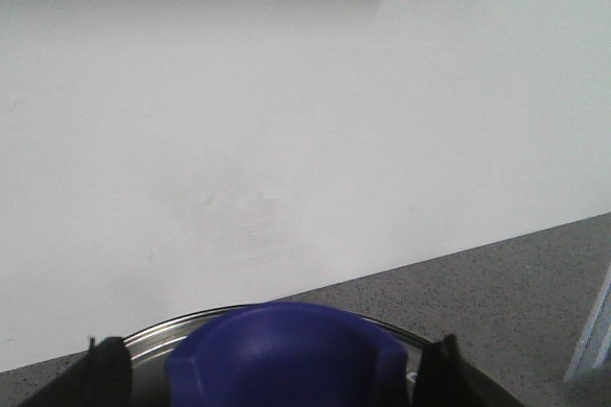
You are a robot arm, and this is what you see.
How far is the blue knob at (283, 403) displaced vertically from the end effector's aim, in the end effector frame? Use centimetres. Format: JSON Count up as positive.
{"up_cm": -0.8}
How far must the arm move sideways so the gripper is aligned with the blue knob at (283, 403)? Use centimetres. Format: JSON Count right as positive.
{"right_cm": 0.2}
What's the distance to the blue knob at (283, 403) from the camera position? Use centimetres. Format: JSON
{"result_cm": 12.0}
